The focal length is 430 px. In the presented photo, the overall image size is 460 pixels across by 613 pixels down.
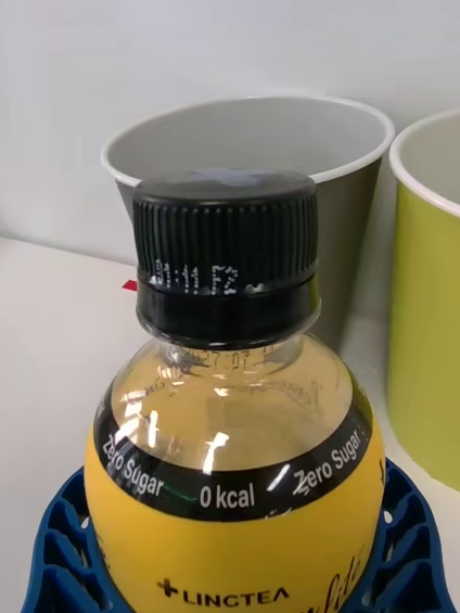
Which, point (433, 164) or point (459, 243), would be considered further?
point (433, 164)

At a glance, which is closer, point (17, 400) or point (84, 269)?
point (17, 400)

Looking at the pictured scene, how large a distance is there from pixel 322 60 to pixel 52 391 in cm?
40.2

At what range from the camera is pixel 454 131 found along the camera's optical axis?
0.298 m

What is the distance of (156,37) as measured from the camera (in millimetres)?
395

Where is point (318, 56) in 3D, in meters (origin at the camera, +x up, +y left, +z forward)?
(0.205, -0.073, 0.348)

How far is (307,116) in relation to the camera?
362mm

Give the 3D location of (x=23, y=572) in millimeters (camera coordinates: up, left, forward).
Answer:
(-192, 149, 304)

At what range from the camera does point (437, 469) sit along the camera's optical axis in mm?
320

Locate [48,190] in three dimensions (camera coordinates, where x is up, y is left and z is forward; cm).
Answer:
(16.3, 25.5, 59.9)

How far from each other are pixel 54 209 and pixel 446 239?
56.1 cm

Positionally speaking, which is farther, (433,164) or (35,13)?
(35,13)

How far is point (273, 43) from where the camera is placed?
356mm

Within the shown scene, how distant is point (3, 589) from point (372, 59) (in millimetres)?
480

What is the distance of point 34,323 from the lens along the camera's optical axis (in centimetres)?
53.6

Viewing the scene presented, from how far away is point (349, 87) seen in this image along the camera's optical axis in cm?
35.1

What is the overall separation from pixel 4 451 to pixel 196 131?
1.105ft

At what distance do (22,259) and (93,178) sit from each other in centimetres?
21.4

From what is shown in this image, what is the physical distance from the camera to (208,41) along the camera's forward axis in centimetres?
37.8

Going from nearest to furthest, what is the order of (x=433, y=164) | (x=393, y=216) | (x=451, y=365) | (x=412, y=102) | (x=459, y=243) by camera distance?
1. (x=459, y=243)
2. (x=451, y=365)
3. (x=433, y=164)
4. (x=412, y=102)
5. (x=393, y=216)

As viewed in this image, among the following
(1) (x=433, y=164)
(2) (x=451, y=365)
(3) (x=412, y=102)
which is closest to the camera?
(2) (x=451, y=365)

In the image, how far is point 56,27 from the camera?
1.419 ft

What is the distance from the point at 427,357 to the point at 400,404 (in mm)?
80
